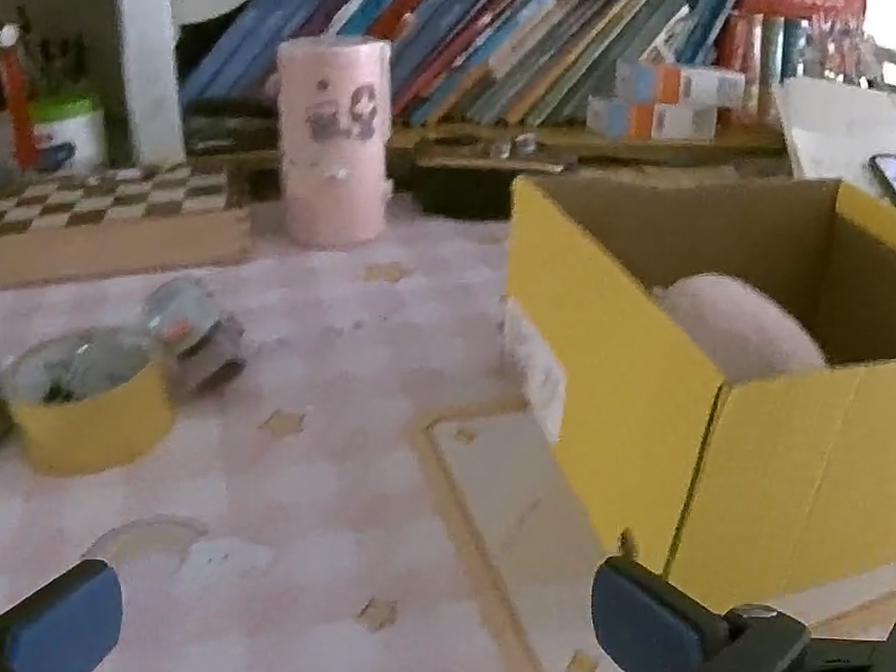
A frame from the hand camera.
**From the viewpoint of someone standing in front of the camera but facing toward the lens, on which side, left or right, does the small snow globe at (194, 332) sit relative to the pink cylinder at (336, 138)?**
right

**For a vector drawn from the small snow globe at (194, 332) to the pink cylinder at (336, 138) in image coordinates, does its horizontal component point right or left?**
right

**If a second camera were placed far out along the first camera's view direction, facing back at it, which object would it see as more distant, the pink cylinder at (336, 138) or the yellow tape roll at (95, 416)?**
the yellow tape roll

